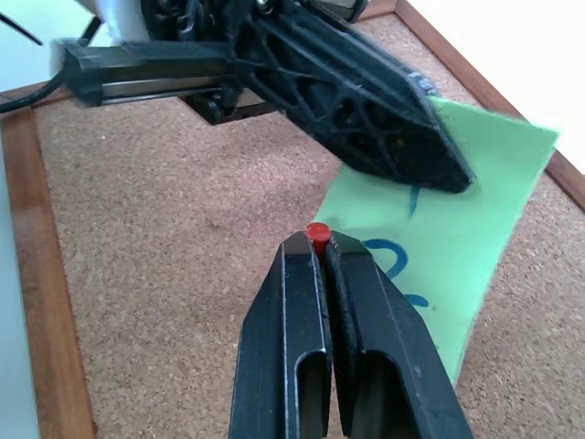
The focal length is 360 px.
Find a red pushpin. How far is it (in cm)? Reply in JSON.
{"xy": [317, 232], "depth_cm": 9.6}
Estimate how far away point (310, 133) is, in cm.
10.0
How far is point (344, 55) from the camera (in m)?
0.090
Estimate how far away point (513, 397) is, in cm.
15.1
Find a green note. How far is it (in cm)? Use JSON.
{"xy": [441, 240], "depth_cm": 9.8}
